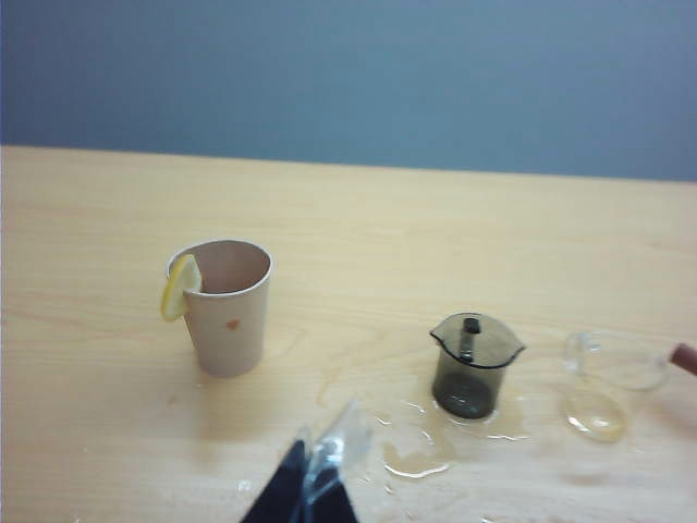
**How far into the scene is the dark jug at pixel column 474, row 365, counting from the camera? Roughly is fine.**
0.35 m

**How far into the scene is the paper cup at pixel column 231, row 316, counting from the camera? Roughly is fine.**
0.36 m

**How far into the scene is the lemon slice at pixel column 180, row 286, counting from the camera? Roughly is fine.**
0.33 m

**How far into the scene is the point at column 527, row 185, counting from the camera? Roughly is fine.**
0.74 m

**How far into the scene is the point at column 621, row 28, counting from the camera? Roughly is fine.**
0.65 m

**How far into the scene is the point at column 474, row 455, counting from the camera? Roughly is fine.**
0.35 m

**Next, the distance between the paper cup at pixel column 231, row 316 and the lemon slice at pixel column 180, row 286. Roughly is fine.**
0.05 m

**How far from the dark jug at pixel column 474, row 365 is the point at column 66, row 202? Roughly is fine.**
0.54 m

